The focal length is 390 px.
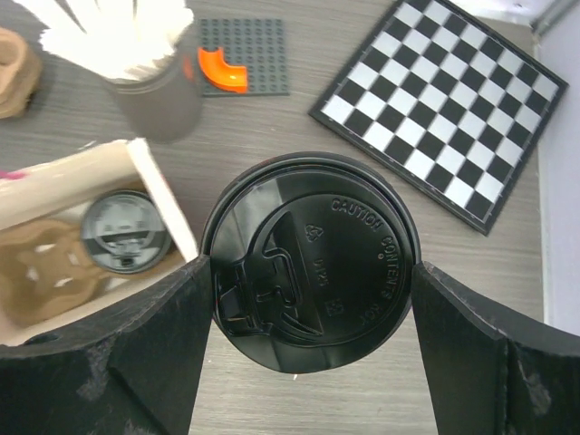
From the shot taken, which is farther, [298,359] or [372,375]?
[372,375]

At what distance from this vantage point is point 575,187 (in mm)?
551

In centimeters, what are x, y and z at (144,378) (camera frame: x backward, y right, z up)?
(-9.0, -3.2, -3.6)

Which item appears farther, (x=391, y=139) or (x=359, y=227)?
(x=391, y=139)

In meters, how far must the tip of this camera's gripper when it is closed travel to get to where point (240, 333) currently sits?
0.036

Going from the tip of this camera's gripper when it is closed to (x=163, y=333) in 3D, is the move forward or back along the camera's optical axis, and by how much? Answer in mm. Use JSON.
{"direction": "back", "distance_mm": 49}

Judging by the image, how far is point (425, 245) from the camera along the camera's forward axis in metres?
0.557

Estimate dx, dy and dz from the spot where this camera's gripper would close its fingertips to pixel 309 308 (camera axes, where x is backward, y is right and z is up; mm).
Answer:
(2, -2, -14)

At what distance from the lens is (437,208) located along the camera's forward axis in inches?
22.44

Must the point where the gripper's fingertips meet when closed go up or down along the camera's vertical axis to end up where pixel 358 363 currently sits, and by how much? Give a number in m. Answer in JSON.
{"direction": "down", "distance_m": 0.176}

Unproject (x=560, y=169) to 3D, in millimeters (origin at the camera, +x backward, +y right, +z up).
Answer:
(-589, 432, 78)

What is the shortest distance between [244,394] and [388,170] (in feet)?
1.205

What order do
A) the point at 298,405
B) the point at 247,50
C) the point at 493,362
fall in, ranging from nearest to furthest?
the point at 493,362, the point at 298,405, the point at 247,50

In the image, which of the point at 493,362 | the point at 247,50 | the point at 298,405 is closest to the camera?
the point at 493,362

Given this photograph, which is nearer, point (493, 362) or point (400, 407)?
point (493, 362)

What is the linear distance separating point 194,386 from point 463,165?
1.786 feet

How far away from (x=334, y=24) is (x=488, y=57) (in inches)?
10.04

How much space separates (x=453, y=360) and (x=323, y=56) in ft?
1.946

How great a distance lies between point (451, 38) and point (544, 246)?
362 millimetres

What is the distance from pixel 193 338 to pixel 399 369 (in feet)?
1.519

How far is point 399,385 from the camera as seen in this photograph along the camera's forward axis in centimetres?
51.2

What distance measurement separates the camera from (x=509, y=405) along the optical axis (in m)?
0.069

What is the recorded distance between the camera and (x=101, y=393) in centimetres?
7.3

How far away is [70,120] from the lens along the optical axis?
56.8cm

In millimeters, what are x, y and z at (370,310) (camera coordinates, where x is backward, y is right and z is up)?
(-146, 31, -35)

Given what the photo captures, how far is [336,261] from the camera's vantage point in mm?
145

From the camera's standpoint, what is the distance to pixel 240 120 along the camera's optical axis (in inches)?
22.98
